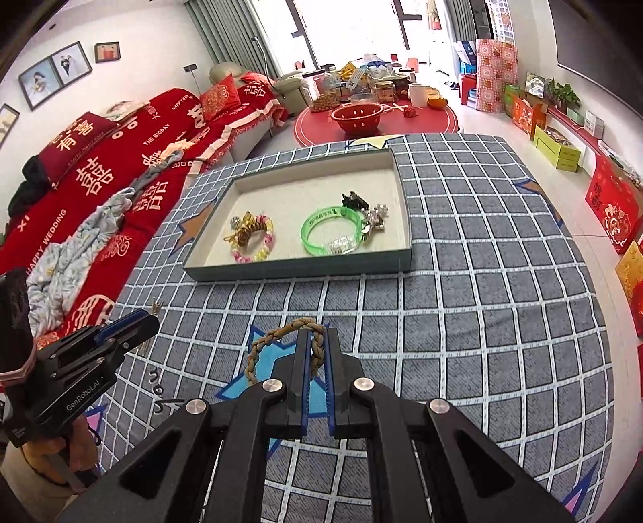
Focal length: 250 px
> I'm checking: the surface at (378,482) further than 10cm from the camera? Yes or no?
no
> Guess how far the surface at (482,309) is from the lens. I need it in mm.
191mm
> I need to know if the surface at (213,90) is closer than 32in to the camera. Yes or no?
no
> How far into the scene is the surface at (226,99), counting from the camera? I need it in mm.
1651mm
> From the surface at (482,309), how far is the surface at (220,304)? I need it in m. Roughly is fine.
0.29m
